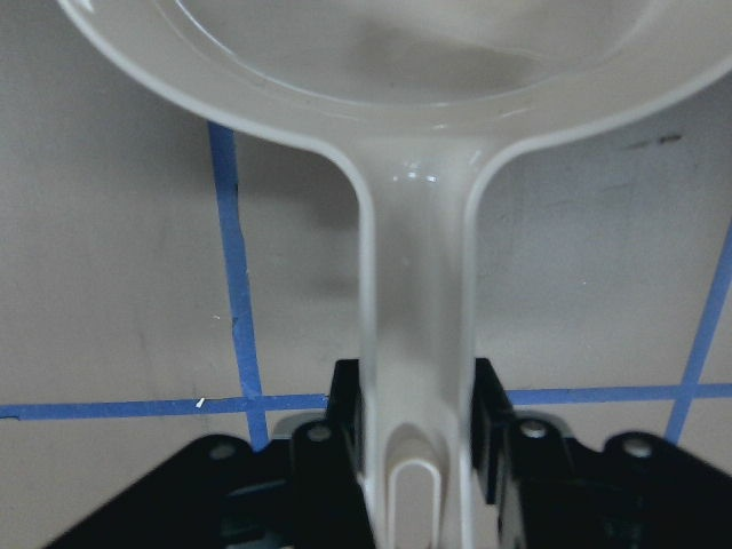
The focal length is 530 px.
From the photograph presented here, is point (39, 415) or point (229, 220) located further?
point (39, 415)

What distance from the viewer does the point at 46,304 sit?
241 mm

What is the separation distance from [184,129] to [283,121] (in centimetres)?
8.2

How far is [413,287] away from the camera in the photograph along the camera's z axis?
0.516ft

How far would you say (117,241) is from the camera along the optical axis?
23.4 cm

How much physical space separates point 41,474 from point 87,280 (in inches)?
4.44

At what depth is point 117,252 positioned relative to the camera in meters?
0.235

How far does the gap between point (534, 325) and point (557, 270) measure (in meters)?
0.029

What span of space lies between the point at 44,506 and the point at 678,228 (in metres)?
0.349

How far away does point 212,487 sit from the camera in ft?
0.305

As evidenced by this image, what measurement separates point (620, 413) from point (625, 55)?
0.618 feet

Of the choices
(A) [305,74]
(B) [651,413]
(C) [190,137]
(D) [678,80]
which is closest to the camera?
(D) [678,80]

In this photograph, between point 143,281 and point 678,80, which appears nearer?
point 678,80

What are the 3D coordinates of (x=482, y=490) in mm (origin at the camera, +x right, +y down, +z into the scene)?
(27, 53, 130)

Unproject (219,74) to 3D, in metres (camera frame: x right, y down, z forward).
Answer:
(-0.050, -0.065, 0.173)

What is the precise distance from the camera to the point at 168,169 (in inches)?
8.82

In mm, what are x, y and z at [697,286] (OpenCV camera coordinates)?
(159, 6, 257)

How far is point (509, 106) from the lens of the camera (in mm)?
178

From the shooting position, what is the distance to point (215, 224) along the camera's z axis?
0.233m

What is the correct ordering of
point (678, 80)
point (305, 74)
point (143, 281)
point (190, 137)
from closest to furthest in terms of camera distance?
point (678, 80)
point (305, 74)
point (190, 137)
point (143, 281)

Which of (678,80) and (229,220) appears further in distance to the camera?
(229,220)

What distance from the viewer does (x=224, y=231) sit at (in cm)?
23.4
